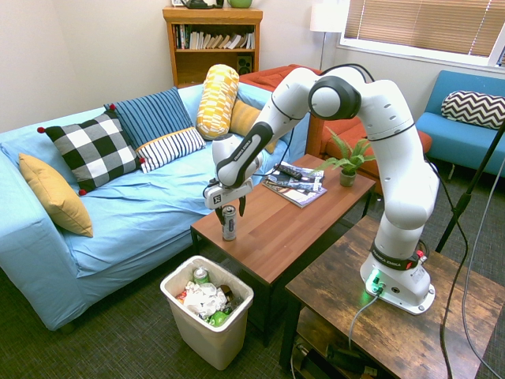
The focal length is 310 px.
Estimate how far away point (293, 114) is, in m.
0.849
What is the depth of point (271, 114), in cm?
86.7
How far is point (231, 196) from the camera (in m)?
1.169
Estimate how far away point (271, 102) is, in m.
0.865
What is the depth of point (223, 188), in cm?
113.2
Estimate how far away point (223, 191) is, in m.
1.141
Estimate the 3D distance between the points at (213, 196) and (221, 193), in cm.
3.5
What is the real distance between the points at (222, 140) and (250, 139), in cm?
17.5
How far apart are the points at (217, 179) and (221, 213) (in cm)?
13.9
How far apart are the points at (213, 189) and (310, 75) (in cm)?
51.4
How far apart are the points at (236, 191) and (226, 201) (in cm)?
5.4
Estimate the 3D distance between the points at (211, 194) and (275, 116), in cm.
38.9
